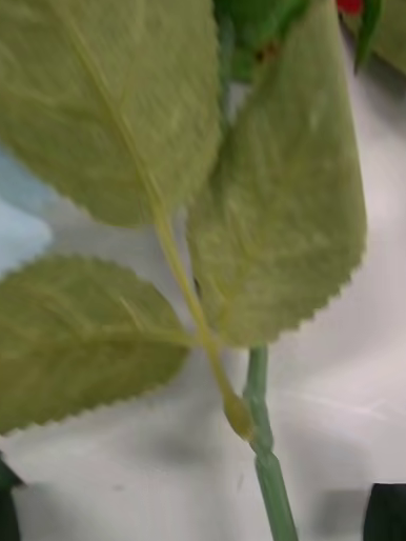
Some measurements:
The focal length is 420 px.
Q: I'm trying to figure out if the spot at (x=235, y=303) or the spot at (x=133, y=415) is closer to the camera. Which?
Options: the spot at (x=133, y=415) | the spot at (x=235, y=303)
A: the spot at (x=235, y=303)
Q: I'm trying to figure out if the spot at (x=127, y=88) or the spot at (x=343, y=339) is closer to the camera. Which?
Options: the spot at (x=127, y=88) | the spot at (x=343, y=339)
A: the spot at (x=127, y=88)
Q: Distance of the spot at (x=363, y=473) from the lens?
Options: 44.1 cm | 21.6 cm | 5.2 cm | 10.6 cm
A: 10.6 cm
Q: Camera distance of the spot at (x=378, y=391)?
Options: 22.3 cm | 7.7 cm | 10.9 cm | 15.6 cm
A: 10.9 cm
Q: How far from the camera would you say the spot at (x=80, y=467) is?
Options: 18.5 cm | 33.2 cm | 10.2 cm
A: 10.2 cm
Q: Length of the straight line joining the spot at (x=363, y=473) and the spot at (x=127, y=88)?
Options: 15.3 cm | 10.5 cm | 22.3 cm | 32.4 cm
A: 10.5 cm
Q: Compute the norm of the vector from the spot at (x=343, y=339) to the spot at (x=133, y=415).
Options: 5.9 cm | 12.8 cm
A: 5.9 cm
